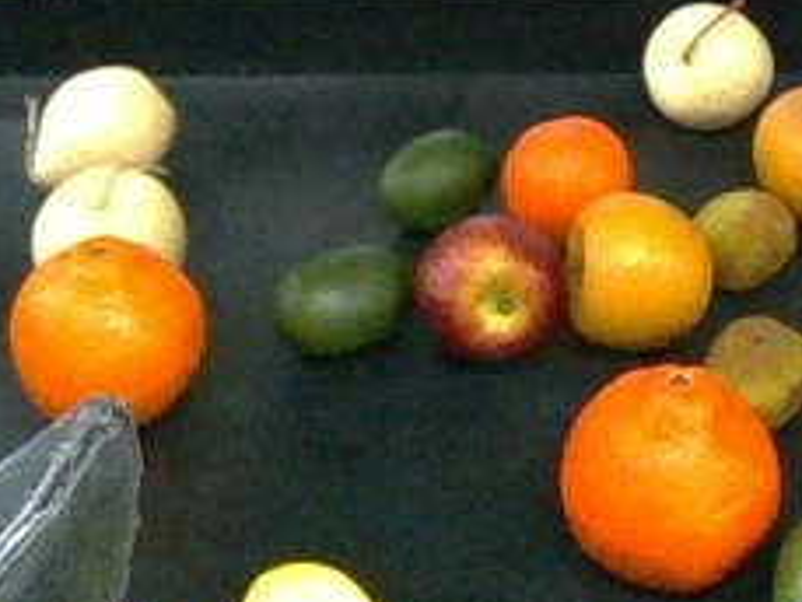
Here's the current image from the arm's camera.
1. 20 centimeters of clearance, enough for the orange at (670,470)? Reply YES or NO.
YES
2. Measure how far the red apple at (492,278) and the orange at (670,470) are from each other.
18.7 centimeters or so.
3. Tell me which of the red apple at (492,278) and the orange at (670,470) sits nearer to the lens.
the orange
4. Judging by the image, how wide do you think the red apple at (492,278) is?
My estimate is 8.3 centimeters.
